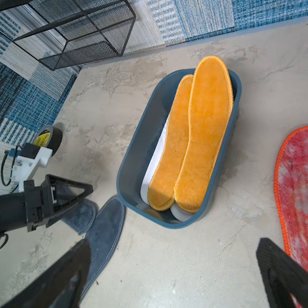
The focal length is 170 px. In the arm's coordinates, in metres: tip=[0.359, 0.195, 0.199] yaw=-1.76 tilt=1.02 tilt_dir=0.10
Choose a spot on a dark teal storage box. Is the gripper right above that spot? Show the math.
Dark teal storage box: at (134, 148)
Spot straight below the gripper: (230, 253)
Offset right in the picture ≈ -0.139 m
Offset up in the picture ≈ 0.154 m
Picture right, in the arm's axes = (cos(yaw), sin(yaw)) = (cos(-1.76), sin(-1.76)) = (-0.188, -0.982)
Picture up, in the arm's axes = (-sin(yaw), cos(yaw)) = (0.982, -0.188)
Move = offset right × picture right + offset up × picture up = -0.139 × (-0.188, -0.982) + 0.154 × (0.982, -0.188) = (0.177, 0.108) m
New position = tip + move = (0.359, 0.195) + (0.177, 0.108) = (0.536, 0.303) m
Length of the move = √(0.177² + 0.108²) = 0.207 m
Lined up (within 0.02 m)? 0.207 ≥ 0.02, so no
